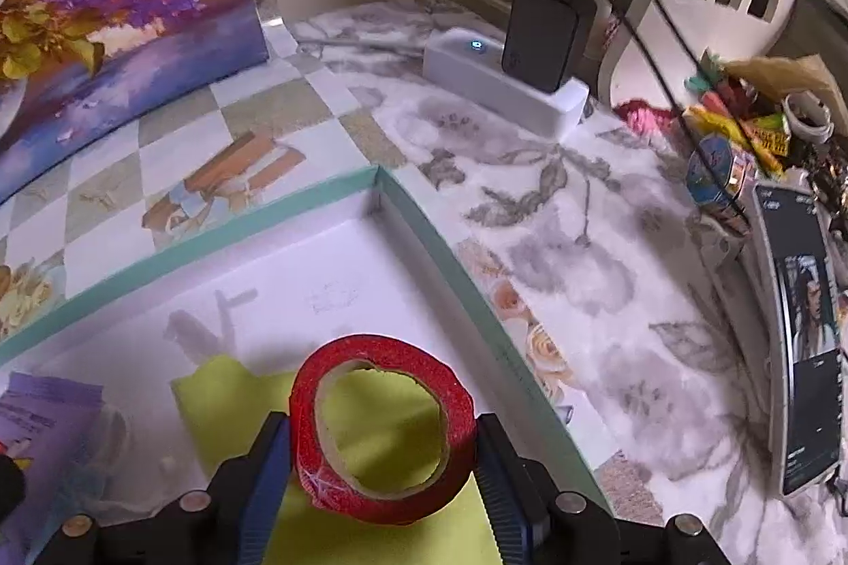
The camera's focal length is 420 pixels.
For an observer opposite the camera and looking at it, does the red tape roll appear to the right of the white power strip? Yes
If this photo is mirrored horizontally, which side of the red tape roll will the white power strip be on, right or left? Left
Rebuilding this photo as paper cutout layers, should the red tape roll be placed behind the white power strip? No
Treating the image as a 2D array with row 0 at the bottom, is the red tape roll in a lower-numbered row than the white power strip? Yes
